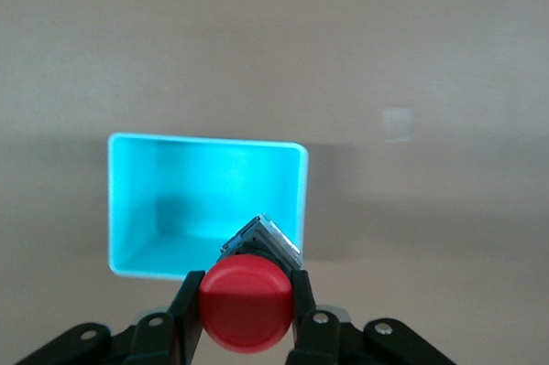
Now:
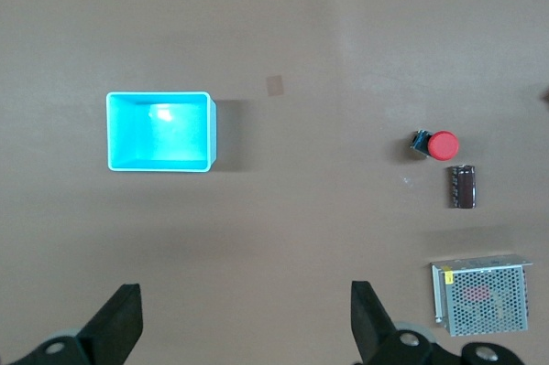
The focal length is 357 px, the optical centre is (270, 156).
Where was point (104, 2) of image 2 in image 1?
out of view
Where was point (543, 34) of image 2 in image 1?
out of view
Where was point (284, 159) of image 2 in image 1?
[401, 244]
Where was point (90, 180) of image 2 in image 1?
[77, 259]
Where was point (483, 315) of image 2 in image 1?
out of view
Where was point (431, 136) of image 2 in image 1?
out of view
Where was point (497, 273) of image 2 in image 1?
out of view
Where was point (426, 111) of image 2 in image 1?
out of view
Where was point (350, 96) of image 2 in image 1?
[522, 148]
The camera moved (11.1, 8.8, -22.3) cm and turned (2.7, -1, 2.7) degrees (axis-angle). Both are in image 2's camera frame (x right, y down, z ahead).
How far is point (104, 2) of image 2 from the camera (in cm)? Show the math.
In image 1: out of view, so can't triangulate
Depth ≈ 54.4 cm
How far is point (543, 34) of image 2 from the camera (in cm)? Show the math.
In image 1: out of view, so can't triangulate
Depth ≈ 51.3 cm
